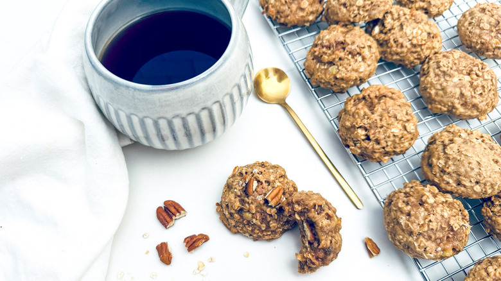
Q: The gold spoon — depth? (Unit: cm) Digits only.
A: 50.7
Q: distance camera the broken cookie half located at (315, 229)
(Unit: cm) Digits only.
A: 42.3
Q: is the black coffee closer than 30cm to the camera
A: No.
Q: For this image, determine the depth of the pecan half located at (169, 213). (Unit: cm) Digits only.
A: 46.2
Q: closest to cam between the cookie on rack located at (426, 222) and the spot at (359, 4)?
A: cookie on rack located at (426, 222)
Q: What's the distance from my viewpoint to the spot at (76, 103)? (Unit: cm) Digits only.
A: 44.2
